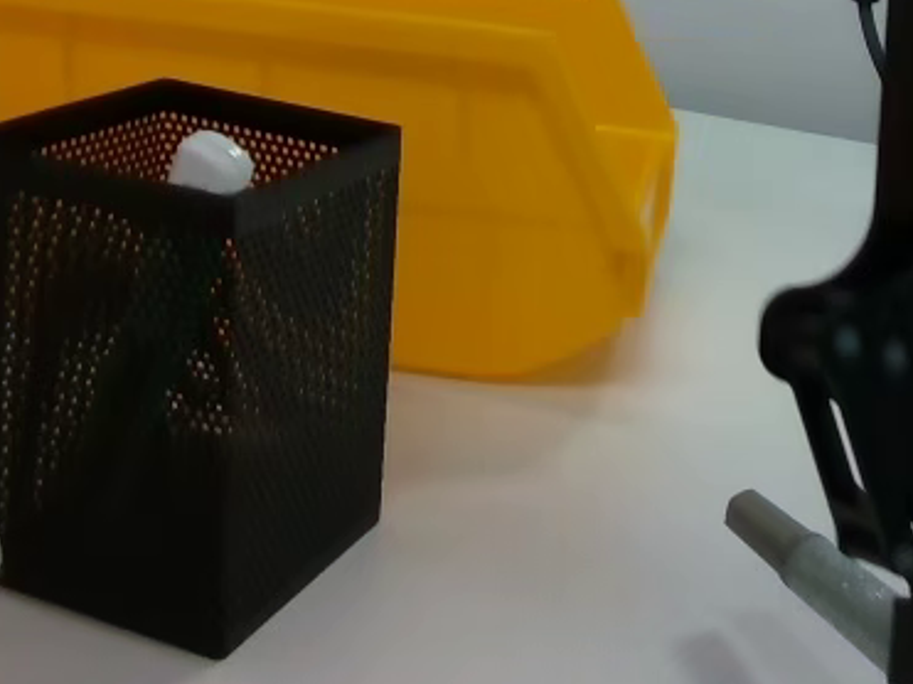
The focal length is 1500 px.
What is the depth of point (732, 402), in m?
0.503
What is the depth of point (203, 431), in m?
0.325
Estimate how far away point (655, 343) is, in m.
0.545
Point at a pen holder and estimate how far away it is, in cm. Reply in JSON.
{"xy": [178, 345], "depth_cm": 32.2}
